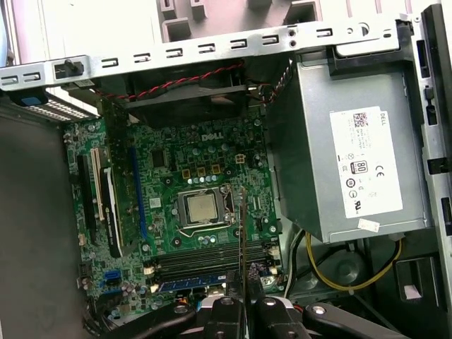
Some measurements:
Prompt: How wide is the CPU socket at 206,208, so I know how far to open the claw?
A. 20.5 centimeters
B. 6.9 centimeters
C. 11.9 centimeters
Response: B. 6.9 centimeters

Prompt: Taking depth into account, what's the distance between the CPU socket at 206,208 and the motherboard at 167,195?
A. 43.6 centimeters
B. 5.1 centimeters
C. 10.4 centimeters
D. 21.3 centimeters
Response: B. 5.1 centimeters

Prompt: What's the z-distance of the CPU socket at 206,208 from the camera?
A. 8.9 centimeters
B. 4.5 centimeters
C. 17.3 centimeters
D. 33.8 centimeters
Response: D. 33.8 centimeters

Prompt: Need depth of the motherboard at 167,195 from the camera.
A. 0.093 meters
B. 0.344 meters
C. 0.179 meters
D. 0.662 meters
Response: B. 0.344 meters

